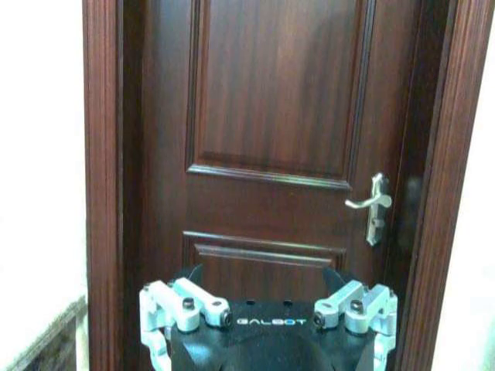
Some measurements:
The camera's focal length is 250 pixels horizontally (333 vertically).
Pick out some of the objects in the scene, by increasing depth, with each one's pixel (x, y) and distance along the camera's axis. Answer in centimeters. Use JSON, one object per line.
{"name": "silver door handle", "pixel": [379, 201], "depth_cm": 61.2}
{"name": "brown wooden door", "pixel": [261, 118], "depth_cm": 64.2}

